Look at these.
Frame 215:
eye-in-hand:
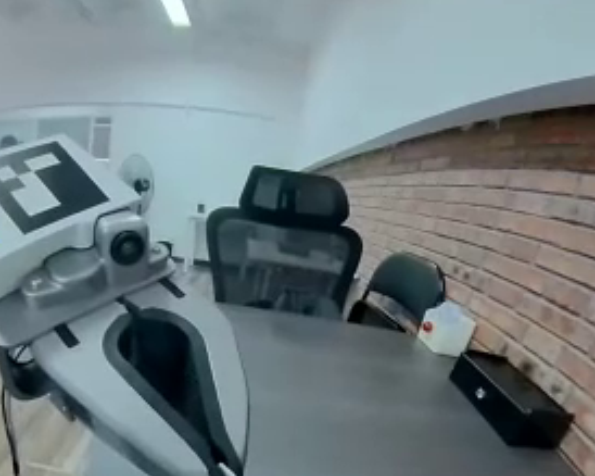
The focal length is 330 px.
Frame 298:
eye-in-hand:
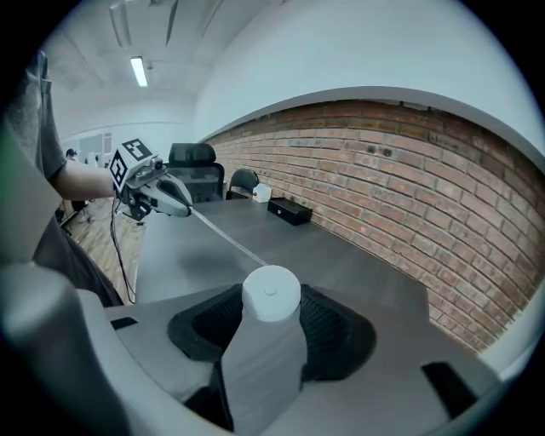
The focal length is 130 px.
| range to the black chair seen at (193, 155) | 0.806m |
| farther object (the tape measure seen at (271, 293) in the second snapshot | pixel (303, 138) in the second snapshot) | pixel (303, 138) in the second snapshot |
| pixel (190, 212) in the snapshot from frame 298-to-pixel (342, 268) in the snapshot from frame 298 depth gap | 0.183m |
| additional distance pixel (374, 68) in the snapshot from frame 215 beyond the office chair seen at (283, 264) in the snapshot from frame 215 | 0.730m |
